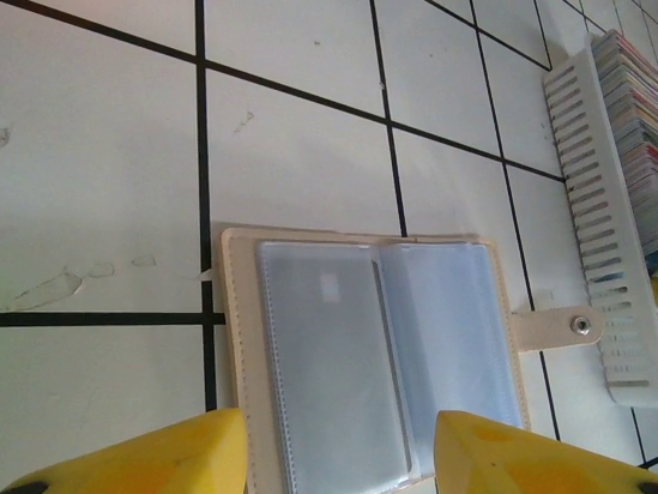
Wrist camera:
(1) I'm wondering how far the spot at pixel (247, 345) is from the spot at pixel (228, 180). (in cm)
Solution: 6.2 cm.
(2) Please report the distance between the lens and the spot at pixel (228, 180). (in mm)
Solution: 178 mm.
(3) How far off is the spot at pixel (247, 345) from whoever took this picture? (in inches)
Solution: 6.2 in.
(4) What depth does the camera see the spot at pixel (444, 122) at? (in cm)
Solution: 27.2 cm.
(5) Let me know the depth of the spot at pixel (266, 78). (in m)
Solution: 0.202 m.
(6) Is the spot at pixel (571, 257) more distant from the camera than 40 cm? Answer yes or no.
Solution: No.
